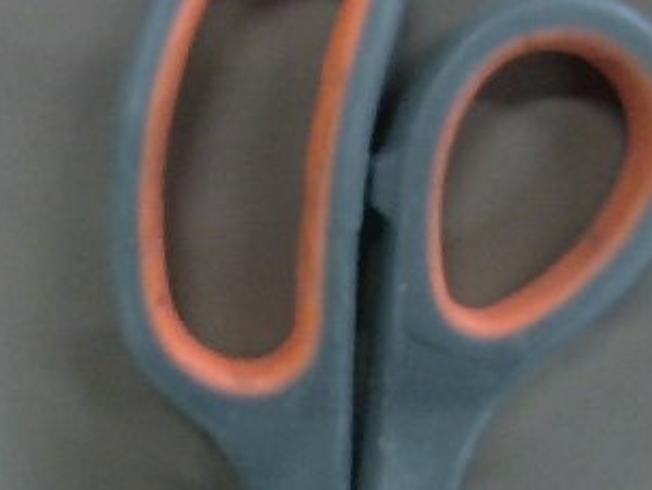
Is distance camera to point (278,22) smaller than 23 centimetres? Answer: Yes.
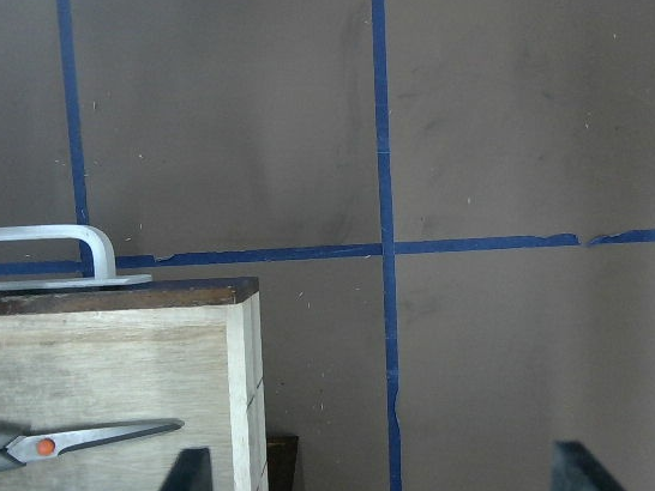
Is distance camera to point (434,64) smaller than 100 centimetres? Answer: Yes.
